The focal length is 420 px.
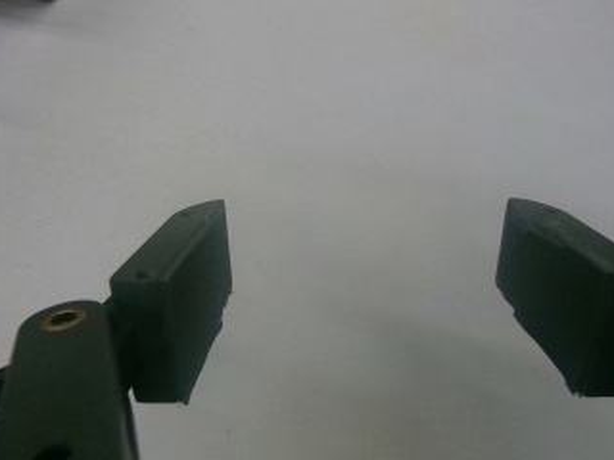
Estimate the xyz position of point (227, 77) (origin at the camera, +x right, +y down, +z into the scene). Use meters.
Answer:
(-0.039, -0.076, 0.209)

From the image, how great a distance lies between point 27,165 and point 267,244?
115 mm

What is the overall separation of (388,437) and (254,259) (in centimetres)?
7.4

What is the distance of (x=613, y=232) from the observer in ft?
0.487

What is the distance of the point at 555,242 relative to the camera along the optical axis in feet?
0.256

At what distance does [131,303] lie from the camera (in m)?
0.071

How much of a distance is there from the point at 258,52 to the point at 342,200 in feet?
0.340

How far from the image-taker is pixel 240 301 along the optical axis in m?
0.146

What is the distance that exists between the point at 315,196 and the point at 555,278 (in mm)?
102

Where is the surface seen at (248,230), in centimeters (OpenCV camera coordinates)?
(-2.2, 0.0, 16.1)

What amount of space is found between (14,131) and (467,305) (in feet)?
0.691

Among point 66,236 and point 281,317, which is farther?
point 66,236

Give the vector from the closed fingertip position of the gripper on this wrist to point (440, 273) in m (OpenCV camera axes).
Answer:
(0.031, 0.009, 0.034)

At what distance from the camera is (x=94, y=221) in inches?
6.66

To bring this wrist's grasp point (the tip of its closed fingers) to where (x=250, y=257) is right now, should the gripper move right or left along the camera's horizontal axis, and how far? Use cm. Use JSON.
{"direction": "left", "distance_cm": 3.7}

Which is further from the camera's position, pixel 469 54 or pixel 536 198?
pixel 469 54

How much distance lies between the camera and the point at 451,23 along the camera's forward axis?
0.724ft

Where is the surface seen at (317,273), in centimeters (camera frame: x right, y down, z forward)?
(0.4, 1.5, 15.0)

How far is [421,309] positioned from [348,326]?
26mm

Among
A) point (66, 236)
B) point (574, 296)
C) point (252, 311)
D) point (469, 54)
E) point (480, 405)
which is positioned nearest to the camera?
point (574, 296)

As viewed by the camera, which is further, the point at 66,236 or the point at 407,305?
the point at 66,236

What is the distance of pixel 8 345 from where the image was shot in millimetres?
145

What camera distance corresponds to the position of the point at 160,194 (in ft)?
0.570

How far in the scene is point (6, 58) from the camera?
22.9 cm

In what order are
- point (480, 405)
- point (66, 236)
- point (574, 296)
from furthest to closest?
point (66, 236)
point (480, 405)
point (574, 296)

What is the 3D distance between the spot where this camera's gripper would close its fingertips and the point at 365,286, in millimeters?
37

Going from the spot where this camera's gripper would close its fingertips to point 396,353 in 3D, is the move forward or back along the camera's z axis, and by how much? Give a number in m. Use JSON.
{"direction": "forward", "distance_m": 0.021}
